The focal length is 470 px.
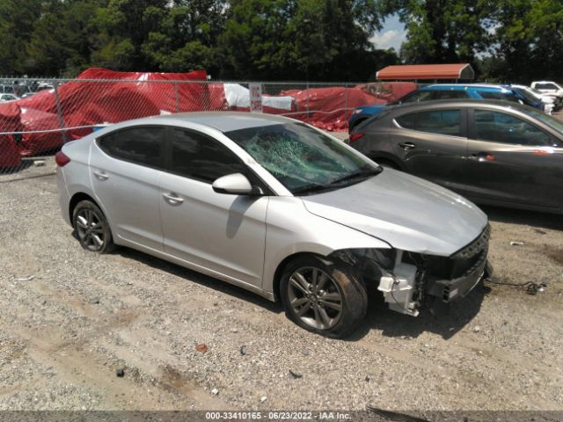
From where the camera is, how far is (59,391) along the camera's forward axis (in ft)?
9.59

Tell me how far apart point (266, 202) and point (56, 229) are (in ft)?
11.8

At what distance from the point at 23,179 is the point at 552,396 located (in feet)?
29.2

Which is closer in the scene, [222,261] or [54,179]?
[222,261]

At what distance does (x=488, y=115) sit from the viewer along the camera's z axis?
6.01m

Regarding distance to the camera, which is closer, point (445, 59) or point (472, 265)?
point (472, 265)

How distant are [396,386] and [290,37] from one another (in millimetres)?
50727

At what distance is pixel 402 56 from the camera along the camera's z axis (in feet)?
172

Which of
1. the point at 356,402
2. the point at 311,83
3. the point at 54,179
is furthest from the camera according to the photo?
the point at 311,83

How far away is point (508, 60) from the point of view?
161ft

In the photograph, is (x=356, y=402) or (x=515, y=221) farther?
(x=515, y=221)

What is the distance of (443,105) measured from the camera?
21.0 ft

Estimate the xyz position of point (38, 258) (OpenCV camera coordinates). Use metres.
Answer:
(-2.59, 0.50, 5.02)

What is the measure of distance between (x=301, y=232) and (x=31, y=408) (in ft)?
6.52

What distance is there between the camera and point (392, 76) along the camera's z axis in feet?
136

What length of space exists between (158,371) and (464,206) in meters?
2.72

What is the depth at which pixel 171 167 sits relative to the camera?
4.16 meters

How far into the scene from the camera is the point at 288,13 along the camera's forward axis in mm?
51000

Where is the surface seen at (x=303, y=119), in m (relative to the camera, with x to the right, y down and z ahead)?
(0.72, -3.05, 15.67)

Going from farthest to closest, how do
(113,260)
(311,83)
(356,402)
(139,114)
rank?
(311,83) → (139,114) → (113,260) → (356,402)

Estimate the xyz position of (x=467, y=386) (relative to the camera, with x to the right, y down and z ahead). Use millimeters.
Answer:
(1164, 1098, 2953)

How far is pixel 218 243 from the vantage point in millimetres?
3832

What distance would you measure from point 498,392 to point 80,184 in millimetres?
4140
